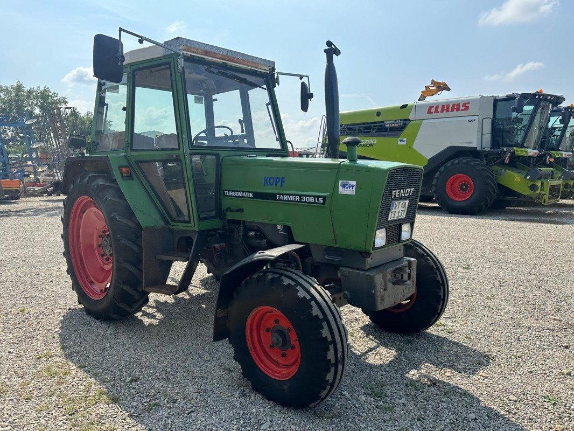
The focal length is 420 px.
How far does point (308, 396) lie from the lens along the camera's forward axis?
2480 millimetres

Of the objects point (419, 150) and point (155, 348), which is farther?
point (419, 150)

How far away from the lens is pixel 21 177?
1691 centimetres

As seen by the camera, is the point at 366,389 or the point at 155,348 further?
the point at 155,348

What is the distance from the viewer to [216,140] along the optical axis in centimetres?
369

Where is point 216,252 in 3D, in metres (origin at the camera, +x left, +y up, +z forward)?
(0.63, -0.33, 3.73)

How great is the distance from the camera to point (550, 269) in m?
5.64

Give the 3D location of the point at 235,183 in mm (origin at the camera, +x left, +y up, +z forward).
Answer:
(426, 261, 3484)

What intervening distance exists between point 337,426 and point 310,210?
1389 millimetres

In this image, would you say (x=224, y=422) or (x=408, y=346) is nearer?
(x=224, y=422)

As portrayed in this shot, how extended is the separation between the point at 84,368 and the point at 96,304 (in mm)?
901

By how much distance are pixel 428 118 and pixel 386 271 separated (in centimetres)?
984

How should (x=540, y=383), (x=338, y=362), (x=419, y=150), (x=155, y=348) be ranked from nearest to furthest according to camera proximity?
(x=338, y=362) < (x=540, y=383) < (x=155, y=348) < (x=419, y=150)

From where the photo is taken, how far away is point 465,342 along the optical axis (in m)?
3.50

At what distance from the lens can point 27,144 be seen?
681 inches

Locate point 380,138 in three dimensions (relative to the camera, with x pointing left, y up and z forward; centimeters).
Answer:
(-280, 230, 1261)

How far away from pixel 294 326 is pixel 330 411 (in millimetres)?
575

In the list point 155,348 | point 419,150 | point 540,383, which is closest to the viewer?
point 540,383

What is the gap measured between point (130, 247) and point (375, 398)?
229 centimetres

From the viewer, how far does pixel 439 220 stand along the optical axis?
995 centimetres

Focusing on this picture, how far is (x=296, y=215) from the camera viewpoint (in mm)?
3104

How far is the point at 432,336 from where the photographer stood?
11.8 ft

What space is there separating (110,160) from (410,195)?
2.59 meters
